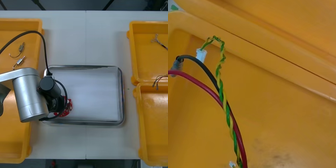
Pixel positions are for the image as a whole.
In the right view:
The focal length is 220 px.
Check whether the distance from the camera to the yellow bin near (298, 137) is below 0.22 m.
No
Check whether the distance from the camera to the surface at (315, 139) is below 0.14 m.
No
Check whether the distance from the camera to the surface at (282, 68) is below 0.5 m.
Yes
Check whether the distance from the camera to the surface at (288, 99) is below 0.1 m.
No
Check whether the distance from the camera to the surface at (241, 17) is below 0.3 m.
Yes
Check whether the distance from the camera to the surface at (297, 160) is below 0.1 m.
No
